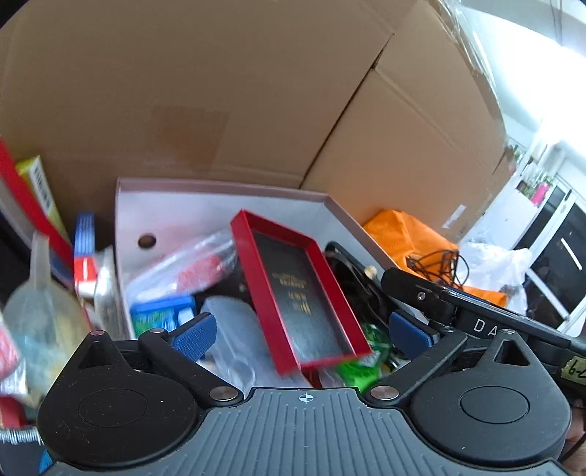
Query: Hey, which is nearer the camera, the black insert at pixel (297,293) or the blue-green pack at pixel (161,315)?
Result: the blue-green pack
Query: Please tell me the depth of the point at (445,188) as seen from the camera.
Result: 0.560 m
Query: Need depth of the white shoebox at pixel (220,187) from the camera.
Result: 0.264 m
